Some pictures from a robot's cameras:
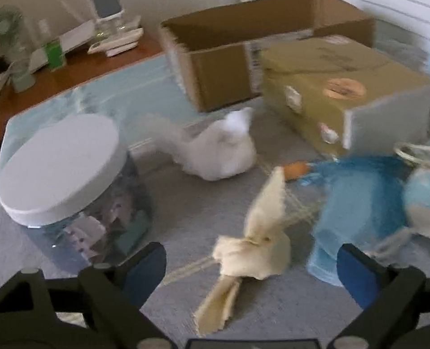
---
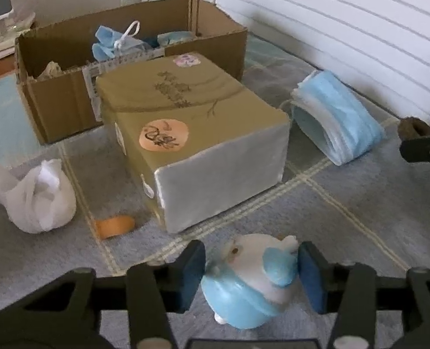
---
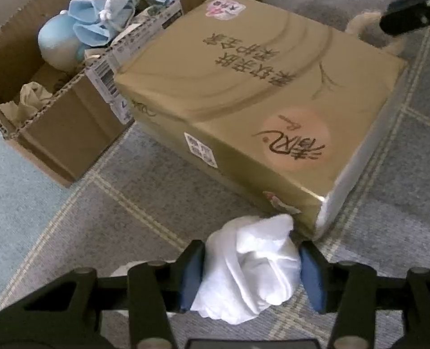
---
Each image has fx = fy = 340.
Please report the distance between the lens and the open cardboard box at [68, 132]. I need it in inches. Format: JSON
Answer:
{"result_in": 7.4}
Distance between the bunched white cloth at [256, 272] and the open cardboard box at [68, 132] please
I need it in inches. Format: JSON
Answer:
{"result_in": 5.4}
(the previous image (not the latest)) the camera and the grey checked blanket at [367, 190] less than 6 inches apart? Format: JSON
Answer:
{"result": false}
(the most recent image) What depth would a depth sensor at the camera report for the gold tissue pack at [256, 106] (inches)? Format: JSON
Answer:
{"result_in": 5.7}
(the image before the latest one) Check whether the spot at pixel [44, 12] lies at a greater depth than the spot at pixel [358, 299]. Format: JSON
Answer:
{"result": true}
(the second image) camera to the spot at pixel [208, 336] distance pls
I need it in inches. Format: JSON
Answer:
{"result_in": 6.7}
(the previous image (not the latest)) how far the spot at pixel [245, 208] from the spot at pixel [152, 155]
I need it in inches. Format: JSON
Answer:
{"result_in": 3.2}
